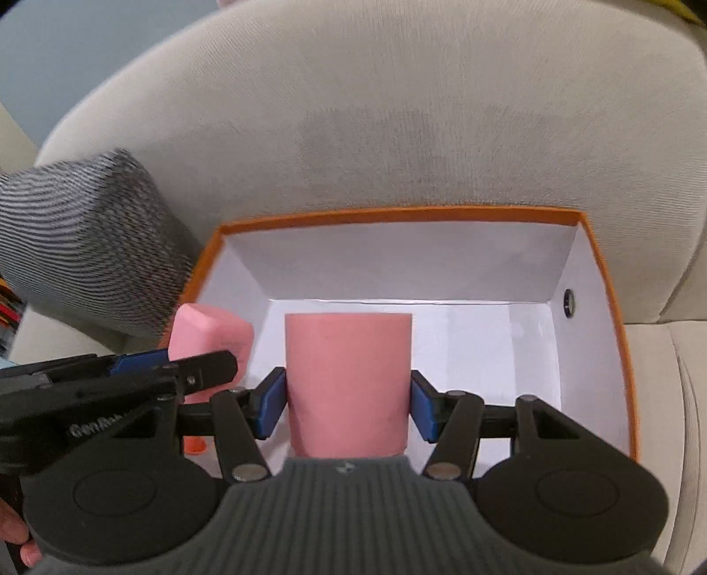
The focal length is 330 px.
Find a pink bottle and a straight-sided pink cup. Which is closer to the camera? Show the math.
Pink bottle: pixel (202, 328), depth ≈ 16.5 cm
Straight-sided pink cup: pixel (347, 366), depth ≈ 11.0 cm
Compare the depths: 11.0 < 16.5
Answer: straight-sided pink cup
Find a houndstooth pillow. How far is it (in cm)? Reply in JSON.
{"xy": [92, 240], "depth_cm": 19.8}
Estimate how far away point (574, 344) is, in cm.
20.5
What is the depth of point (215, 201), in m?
0.266
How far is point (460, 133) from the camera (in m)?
0.191
